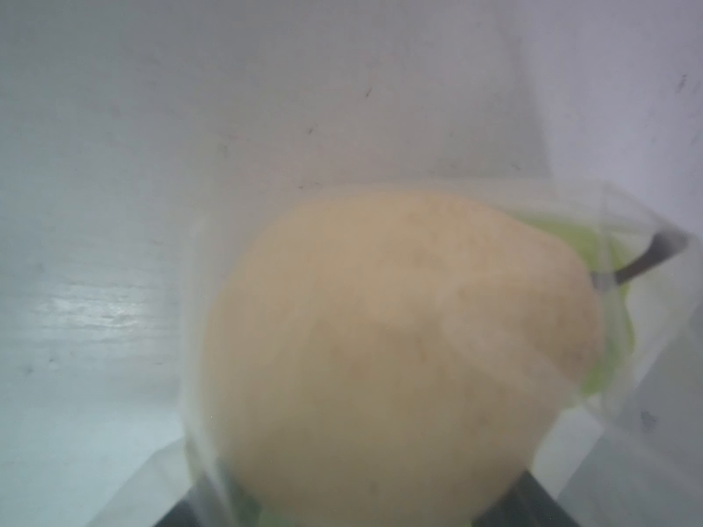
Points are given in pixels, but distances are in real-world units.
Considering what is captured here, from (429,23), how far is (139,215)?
0.11 metres

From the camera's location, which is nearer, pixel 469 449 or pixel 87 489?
pixel 469 449

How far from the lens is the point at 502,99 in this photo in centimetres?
11.8

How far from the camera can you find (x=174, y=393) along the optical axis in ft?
0.39

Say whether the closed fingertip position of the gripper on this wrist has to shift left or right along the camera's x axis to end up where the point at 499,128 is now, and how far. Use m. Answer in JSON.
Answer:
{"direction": "right", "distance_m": 0.059}

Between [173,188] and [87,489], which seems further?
[87,489]

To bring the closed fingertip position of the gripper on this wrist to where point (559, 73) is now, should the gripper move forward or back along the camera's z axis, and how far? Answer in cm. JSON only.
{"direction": "forward", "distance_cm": 2.8}

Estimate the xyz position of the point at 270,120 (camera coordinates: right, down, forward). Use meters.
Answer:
(-0.025, -0.041, 0.092)

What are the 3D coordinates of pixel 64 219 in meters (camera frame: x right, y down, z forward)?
(-0.077, -0.011, 0.083)

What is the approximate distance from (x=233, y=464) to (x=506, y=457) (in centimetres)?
6.8

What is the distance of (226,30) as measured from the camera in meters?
0.08

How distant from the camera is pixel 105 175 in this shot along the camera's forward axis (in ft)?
0.27

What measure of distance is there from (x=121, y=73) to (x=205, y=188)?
3.1 centimetres

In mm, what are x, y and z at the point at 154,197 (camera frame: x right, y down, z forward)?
(-57, -18, 89)

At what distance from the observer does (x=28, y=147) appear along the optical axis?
2.97 inches

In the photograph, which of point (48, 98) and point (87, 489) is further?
point (87, 489)

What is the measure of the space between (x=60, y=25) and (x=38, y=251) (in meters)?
0.05

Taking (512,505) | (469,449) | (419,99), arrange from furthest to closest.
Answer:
1. (419,99)
2. (469,449)
3. (512,505)

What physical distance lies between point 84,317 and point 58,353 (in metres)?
0.01

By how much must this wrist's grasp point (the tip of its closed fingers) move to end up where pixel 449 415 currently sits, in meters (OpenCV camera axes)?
(0.033, 0.007, 0.019)

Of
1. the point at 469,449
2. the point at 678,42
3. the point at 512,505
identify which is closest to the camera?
the point at 512,505

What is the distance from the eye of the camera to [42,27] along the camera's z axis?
0.07 metres

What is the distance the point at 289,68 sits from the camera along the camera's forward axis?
0.09 meters

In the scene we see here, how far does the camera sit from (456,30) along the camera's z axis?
0.10 m

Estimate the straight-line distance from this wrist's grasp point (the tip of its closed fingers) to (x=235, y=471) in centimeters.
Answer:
4.0

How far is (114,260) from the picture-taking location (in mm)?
92

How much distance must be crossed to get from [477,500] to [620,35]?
0.615 ft
